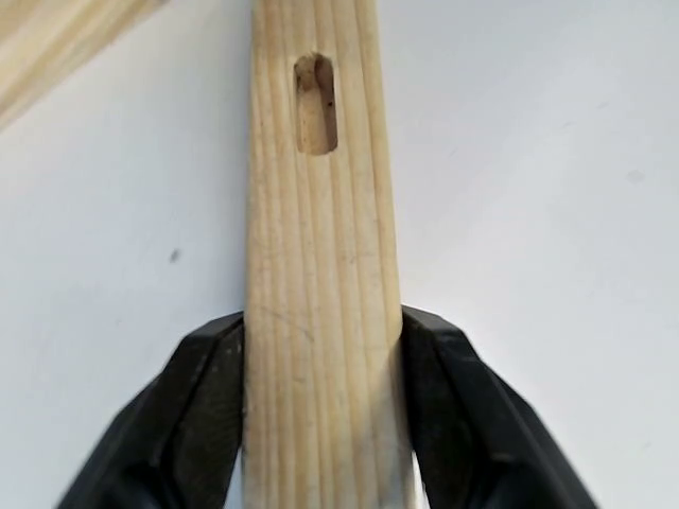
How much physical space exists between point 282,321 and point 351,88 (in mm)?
70

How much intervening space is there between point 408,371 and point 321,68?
91 millimetres

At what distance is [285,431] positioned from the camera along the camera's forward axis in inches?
3.04

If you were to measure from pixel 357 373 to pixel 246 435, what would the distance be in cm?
3.0

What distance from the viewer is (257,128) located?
9.3cm

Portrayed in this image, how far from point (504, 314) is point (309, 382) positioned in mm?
65

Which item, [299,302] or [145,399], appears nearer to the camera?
[145,399]

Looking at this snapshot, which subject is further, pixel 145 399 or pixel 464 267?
pixel 464 267

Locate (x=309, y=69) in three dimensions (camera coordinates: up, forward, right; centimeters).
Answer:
(6.5, 9.8, -0.7)

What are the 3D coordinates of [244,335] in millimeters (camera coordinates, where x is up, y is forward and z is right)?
(-13, 83, -23)

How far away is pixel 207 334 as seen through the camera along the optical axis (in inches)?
2.90

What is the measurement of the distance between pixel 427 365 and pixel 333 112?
0.076 m

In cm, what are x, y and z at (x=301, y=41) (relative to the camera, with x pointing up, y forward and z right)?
(7.2, 9.6, -0.9)

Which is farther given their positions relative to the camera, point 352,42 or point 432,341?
point 352,42

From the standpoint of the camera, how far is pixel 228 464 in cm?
7.2

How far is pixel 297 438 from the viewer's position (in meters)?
0.077

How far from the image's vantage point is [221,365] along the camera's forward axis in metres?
0.071

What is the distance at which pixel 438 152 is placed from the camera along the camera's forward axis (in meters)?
0.111

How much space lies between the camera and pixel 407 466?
0.075 m

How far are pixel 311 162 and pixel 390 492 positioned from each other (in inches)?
3.36

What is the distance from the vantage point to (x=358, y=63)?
95 mm
